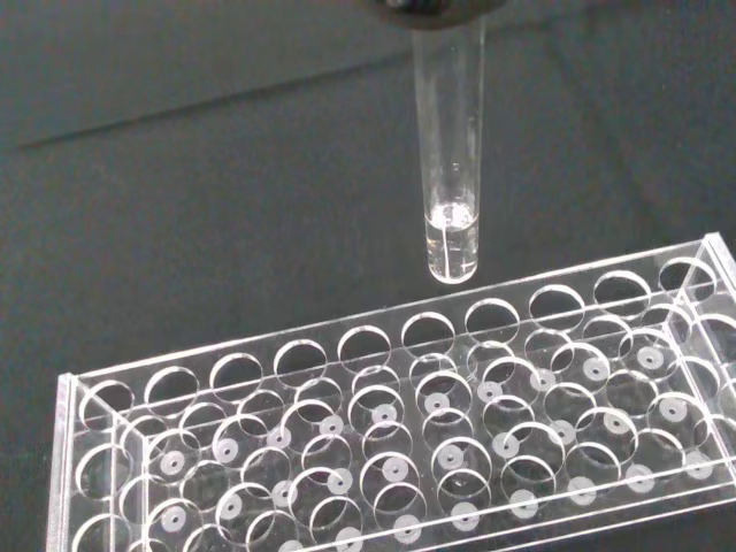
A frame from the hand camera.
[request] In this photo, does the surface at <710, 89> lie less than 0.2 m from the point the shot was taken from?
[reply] No.
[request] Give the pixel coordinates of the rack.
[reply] <401, 437>
